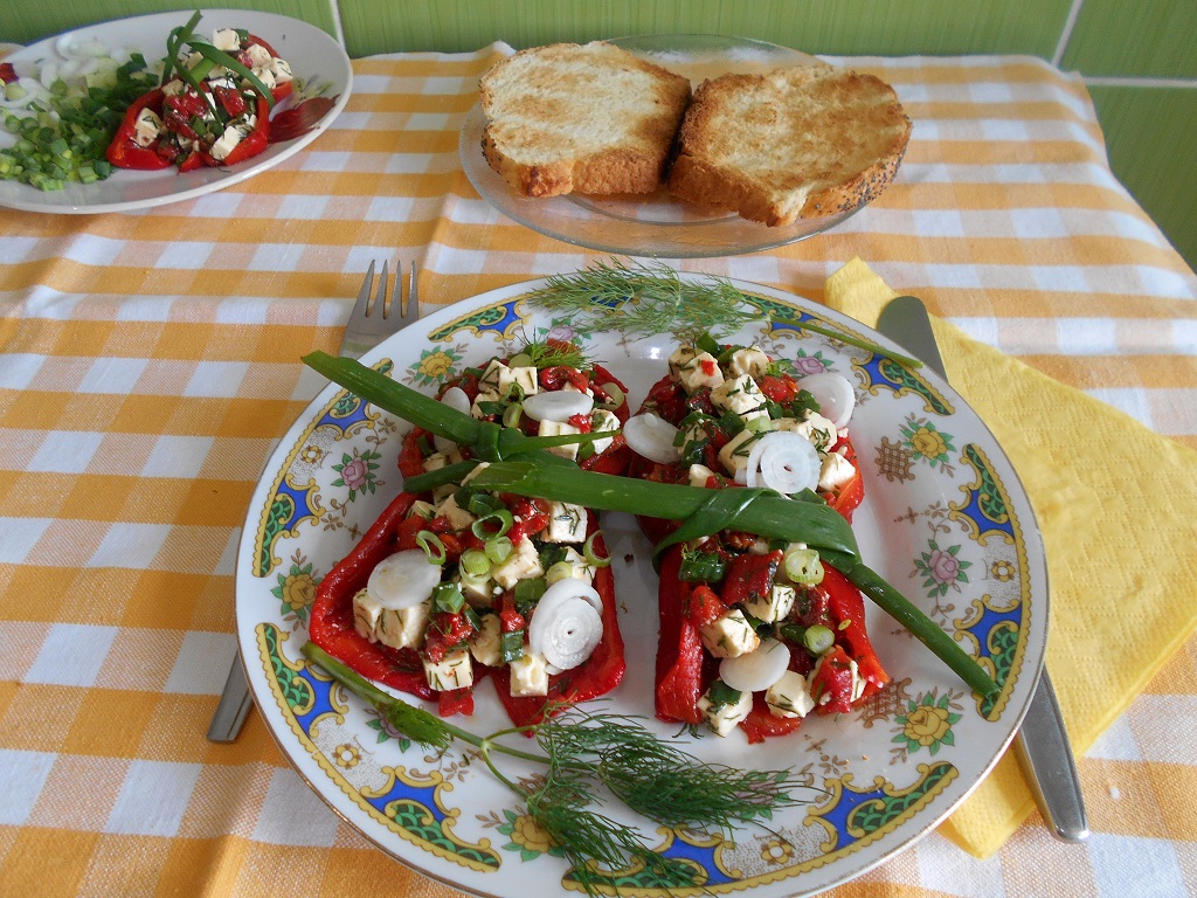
Which is nearer in depth, the metal fork near [355, 344] or pixel [422, 737]? Answer in a sentence. Pixel [422, 737] is nearer.
Depth to the metal knife near [1045, 707], please. Answer in a sentence. It's roughly 30.1cm from the lens.
Is the stuffed red pepper near [751, 584] less than 60cm out from the lens? (yes/no) yes
How much further away from here is the slice of toasted bread near [789, 144] than the fresh dill sprig near [666, 305]? Answer in a sentence. My estimate is 8.4cm.
What is the depth value of pixel [933, 567]? Tell me briefly. 32.7cm.
From the camera, how far is pixel [12, 433]? Answer in a sentence. I'd estimate 38.8cm.
i need the depth for pixel [873, 19]
Tell me briefly. 55.7cm, roughly.
